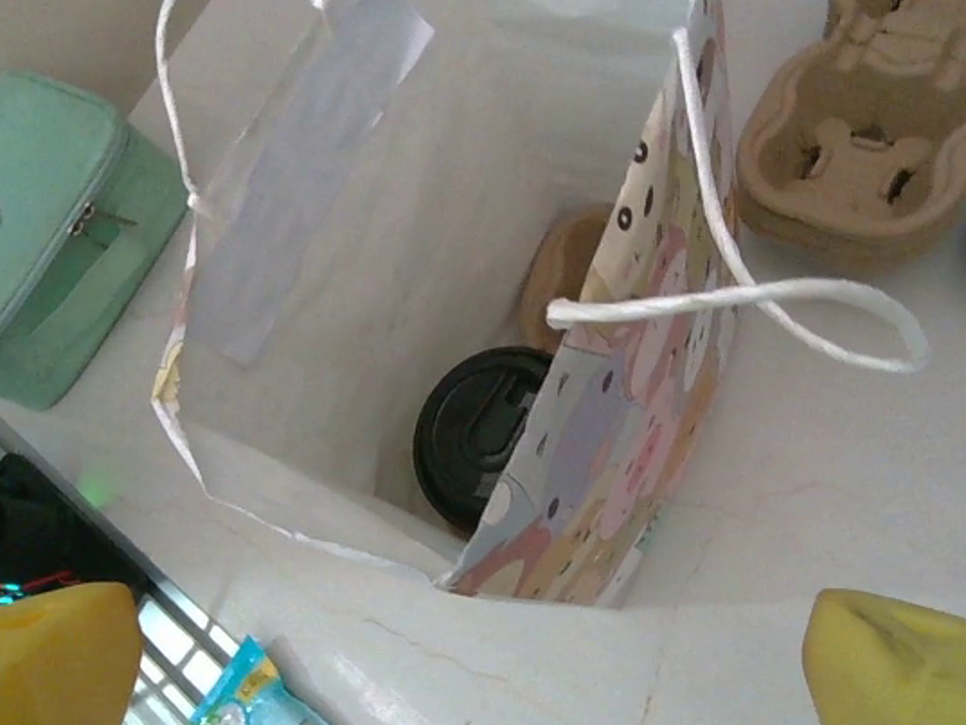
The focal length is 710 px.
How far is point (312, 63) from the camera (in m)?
0.236
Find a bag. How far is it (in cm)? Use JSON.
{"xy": [27, 238], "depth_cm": 54.9}
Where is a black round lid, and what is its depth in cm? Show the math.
Pixel: (472, 421)
Edge pixels: (432, 504), (507, 347)
Size in pixels = √((507 − 432)² + (504 − 347)²) = 174 px
Physical size ≈ 7.9 cm
Depth = focal length × physical size / size in pixels = 710 × 7.9 / 174 = 32.2 cm
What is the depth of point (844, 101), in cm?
37.8
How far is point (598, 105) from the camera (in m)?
0.326
